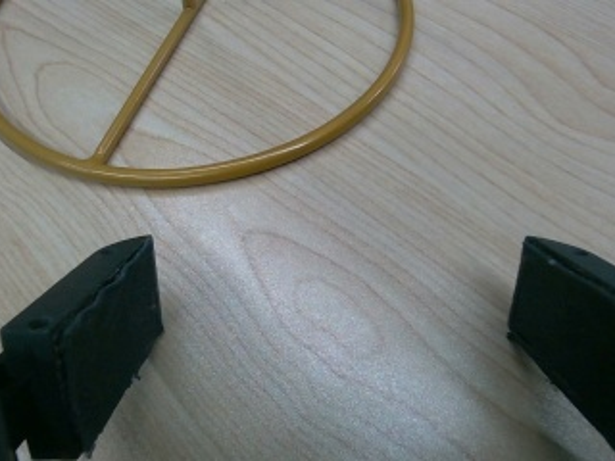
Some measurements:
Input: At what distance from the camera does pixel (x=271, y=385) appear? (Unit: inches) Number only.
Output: 3.6
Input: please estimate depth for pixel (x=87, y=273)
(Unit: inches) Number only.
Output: 2.7
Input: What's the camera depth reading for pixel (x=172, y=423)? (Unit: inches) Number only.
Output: 3.5
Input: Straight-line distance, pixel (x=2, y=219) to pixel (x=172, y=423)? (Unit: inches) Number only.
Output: 2.9
